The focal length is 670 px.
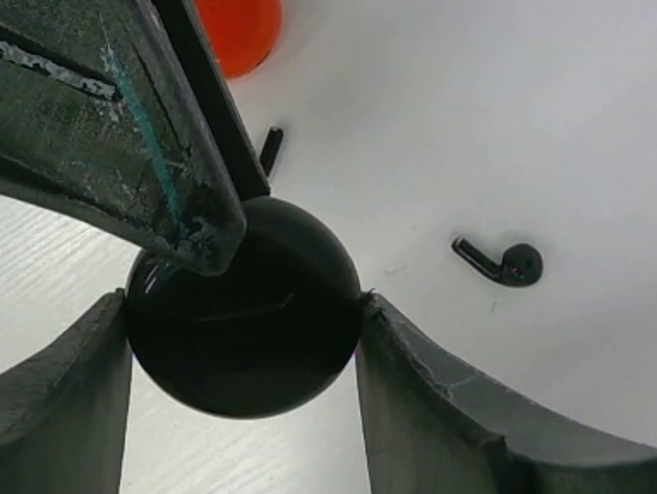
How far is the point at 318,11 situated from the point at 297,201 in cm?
7.5

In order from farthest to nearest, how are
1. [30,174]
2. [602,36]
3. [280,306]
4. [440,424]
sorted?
[602,36], [280,306], [30,174], [440,424]

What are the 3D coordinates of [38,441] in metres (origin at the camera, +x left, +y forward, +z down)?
(0.034, 0.076, 0.023)

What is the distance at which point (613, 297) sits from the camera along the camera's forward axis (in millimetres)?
259

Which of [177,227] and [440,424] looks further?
[177,227]

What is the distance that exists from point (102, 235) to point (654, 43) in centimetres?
22.3

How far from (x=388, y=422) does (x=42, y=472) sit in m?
0.061

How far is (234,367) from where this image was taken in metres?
0.132

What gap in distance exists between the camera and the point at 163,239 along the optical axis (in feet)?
0.370

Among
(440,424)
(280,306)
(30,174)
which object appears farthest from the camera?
(280,306)

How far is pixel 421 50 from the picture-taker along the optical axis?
259 millimetres

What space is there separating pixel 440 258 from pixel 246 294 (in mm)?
146

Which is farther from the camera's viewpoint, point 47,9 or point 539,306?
point 539,306

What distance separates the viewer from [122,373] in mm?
126

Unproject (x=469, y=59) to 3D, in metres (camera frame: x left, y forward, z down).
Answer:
(-0.053, 0.258, -0.071)

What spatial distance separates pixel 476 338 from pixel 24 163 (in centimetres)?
19.3

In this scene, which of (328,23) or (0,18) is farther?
(328,23)

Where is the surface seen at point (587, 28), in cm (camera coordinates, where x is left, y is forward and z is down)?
(-9.5, 25.5, -8.1)

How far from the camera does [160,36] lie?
0.342 feet

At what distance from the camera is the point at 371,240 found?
0.263m

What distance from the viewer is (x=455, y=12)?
258 millimetres

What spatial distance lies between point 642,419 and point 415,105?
0.143 m

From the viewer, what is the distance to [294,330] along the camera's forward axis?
0.132 metres
